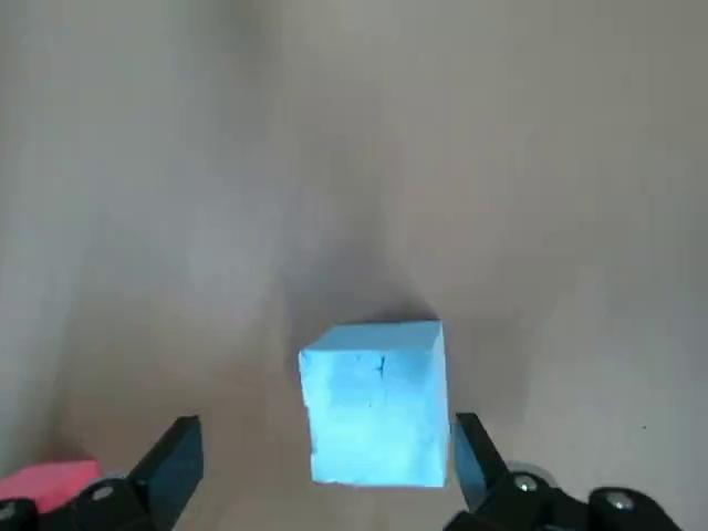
the blue foam block @ (376, 404) along-axis offset from fingertips (inches) ... 1.0
fingertip-to-blue foam block @ (376, 404) lateral offset (inches; positive means right) ... +0.7
